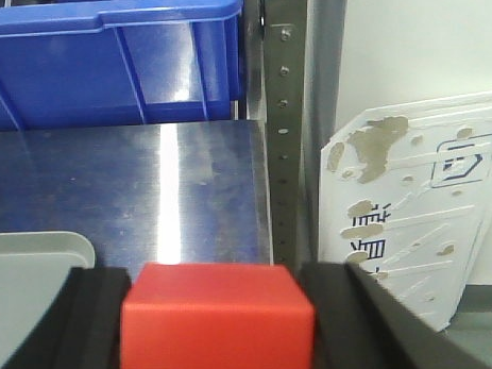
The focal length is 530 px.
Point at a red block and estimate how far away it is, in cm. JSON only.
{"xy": [216, 335], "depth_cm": 8.9}
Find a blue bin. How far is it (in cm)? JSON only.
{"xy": [133, 44], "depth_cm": 48.2}
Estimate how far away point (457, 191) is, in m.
0.899
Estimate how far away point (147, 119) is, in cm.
55.9
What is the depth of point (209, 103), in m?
0.542
